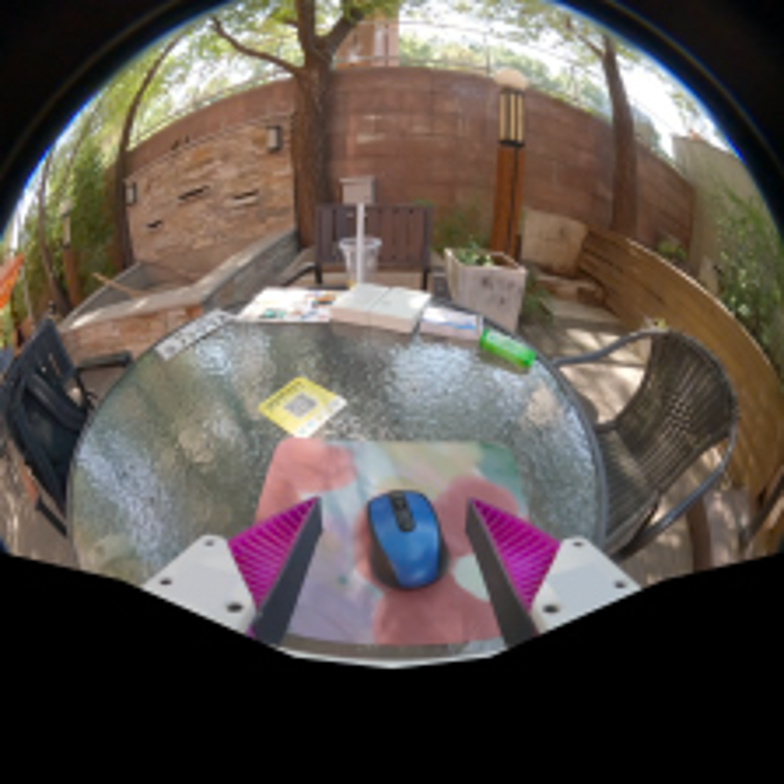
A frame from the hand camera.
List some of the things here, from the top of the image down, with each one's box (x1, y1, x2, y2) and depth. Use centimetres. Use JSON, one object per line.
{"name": "wooden bench", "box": [280, 203, 434, 290], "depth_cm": 111.5}
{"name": "clear plastic cup", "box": [340, 234, 382, 284], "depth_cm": 59.4}
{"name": "white planter box", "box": [444, 248, 528, 332], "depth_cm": 166.3}
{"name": "white book", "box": [329, 284, 388, 326], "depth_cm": 52.0}
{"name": "white book", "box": [371, 287, 430, 332], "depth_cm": 51.1}
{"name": "white book", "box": [238, 287, 336, 322], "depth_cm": 59.3}
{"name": "white book", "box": [420, 308, 483, 340], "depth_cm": 50.5}
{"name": "green plastic object", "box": [480, 329, 536, 368], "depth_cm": 44.7}
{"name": "yellow QR code card", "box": [259, 378, 346, 438], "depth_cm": 36.3}
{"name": "colorful mouse pad", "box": [256, 438, 528, 654], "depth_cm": 19.4}
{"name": "blue computer mouse", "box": [368, 490, 448, 588], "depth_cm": 20.6}

